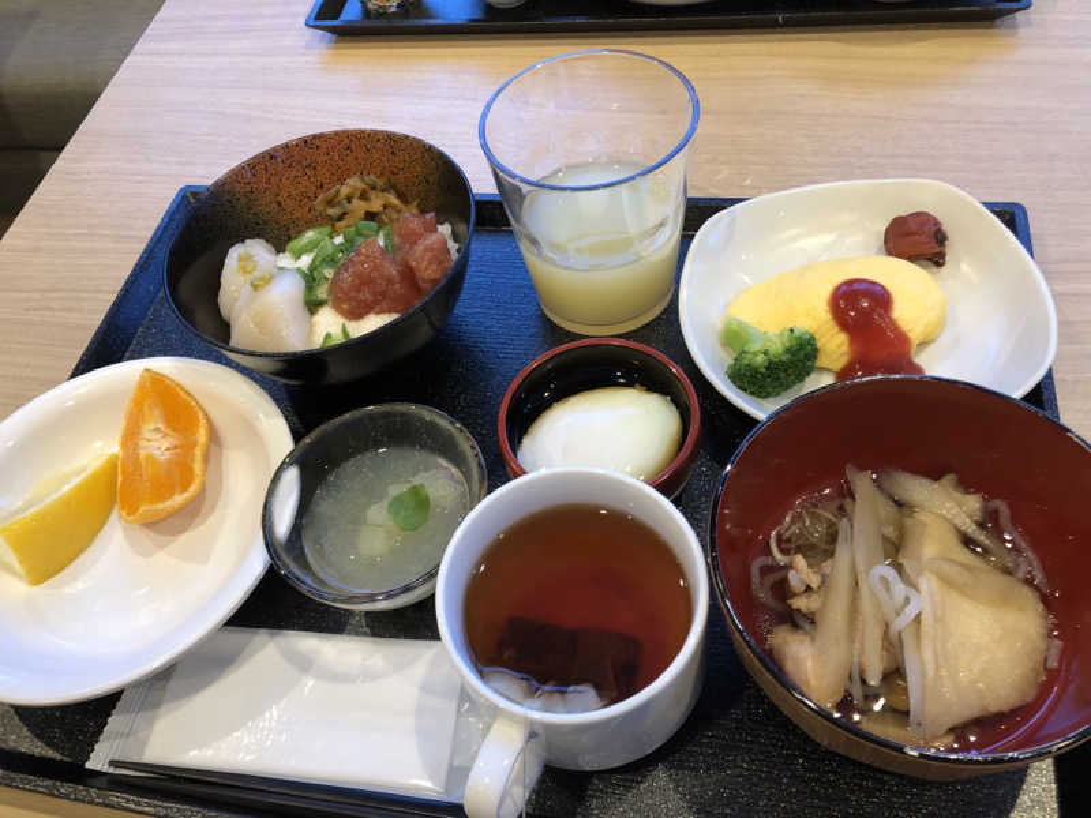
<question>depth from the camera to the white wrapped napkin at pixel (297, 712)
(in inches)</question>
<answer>14.2</answer>
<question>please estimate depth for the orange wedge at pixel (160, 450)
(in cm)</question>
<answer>41.8</answer>
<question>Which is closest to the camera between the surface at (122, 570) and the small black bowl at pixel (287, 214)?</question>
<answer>surface at (122, 570)</answer>
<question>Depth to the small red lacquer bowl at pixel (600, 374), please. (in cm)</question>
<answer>42.4</answer>
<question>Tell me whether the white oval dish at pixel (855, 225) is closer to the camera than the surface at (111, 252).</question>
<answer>Yes</answer>
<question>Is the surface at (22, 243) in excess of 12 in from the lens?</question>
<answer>Yes</answer>
